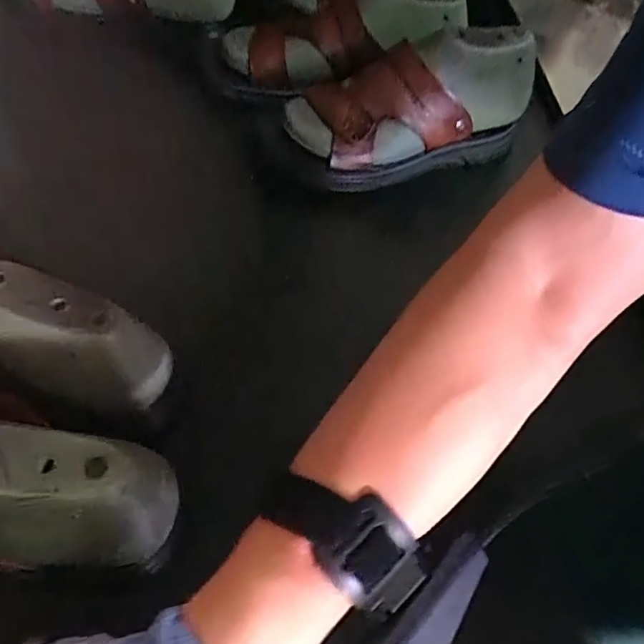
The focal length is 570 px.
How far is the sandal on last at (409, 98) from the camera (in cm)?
58.6
